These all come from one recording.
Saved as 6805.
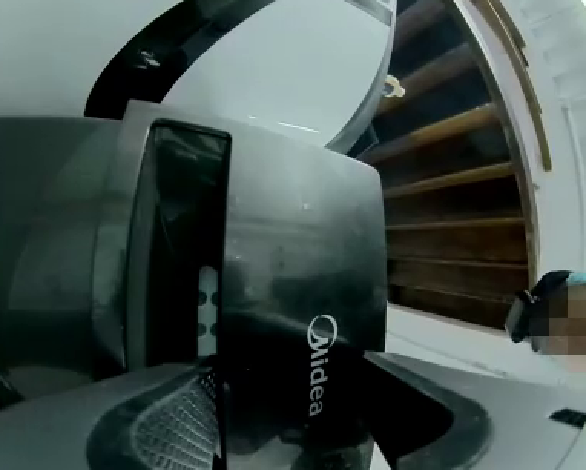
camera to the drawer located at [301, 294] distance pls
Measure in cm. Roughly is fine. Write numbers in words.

Eight centimetres.

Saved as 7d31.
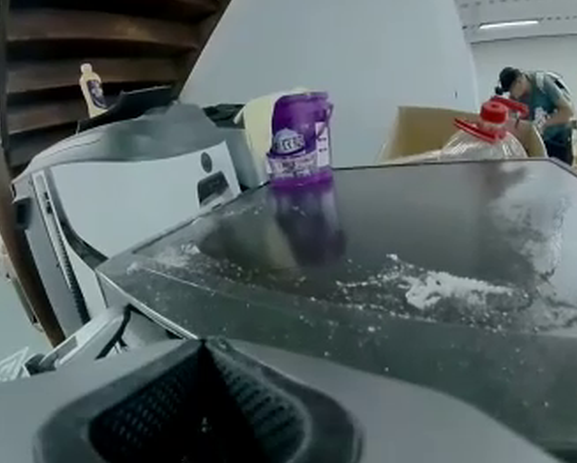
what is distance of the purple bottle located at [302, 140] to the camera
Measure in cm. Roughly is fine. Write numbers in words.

Forty-nine centimetres.

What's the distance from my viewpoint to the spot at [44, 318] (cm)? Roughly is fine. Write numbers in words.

One hundred ten centimetres.

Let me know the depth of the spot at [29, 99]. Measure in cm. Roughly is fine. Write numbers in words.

Eighty-six centimetres.

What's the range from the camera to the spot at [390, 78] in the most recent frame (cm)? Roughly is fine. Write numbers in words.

One hundred twenty-two centimetres.

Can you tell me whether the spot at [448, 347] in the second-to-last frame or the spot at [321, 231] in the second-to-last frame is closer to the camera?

The spot at [321, 231] in the second-to-last frame.

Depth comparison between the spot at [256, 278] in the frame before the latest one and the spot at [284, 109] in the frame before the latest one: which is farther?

The spot at [284, 109] in the frame before the latest one.

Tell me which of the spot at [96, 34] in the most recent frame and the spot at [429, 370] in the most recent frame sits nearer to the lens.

The spot at [429, 370] in the most recent frame.

